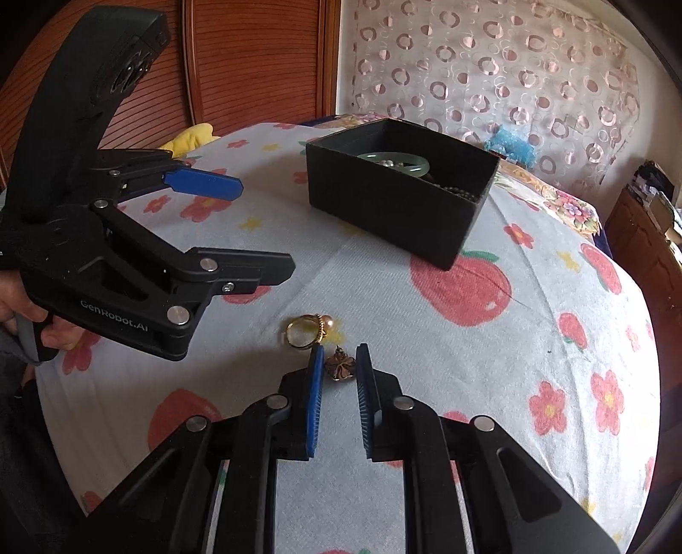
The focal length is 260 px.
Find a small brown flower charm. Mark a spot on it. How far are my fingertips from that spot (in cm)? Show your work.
Where the fingertips would meet: at (341, 359), depth ≈ 12.9 cm
Small brown flower charm: at (340, 367), depth ≈ 12.4 cm
Forward = object depth − fingertip depth = 12.4 − 12.9 = -0.5 cm
Right of the fingertips ≈ -0.1 cm
Down from the fingertips ≈ 0.3 cm
Straight-line distance = √(forward² + right² + down²) = √((-0.5)² + (-0.1)² + 0.3²) = 0.6 cm
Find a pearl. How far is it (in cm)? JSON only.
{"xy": [306, 331], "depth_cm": 13.9}
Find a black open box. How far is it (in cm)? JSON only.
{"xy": [397, 213], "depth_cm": 16.5}
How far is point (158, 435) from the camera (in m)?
0.09
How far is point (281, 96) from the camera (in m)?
0.91
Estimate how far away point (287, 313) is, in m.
0.15
